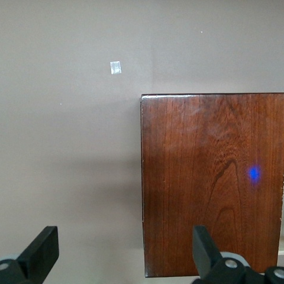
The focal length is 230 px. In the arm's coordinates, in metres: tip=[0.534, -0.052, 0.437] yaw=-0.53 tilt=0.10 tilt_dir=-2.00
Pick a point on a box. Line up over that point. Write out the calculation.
Box: pixel (215, 177)
Spot straight below the gripper: (134, 136)
Offset right in the image ≈ 0.145 m
Offset up in the image ≈ -0.045 m
Image right, in the arm's axes = (cos(yaw), sin(yaw)) = (cos(-0.53), sin(-0.53)) = (0.863, -0.506)
Image up, in the arm's axes = (-sin(yaw), cos(yaw)) = (0.506, 0.863)
Move = offset right * image right + offset up * image up = 0.145 * (0.863, -0.506) + (-0.045) * (0.506, 0.863) = (0.102, -0.112) m
Target = tip + move = (0.534, -0.052) + (0.102, -0.112) = (0.636, -0.164) m
Distance to move = sqrt(0.102^2 + (-0.112)^2) = 0.151 m
Already lined up (within 0.02 m)? 0.151 >= 0.02, so no
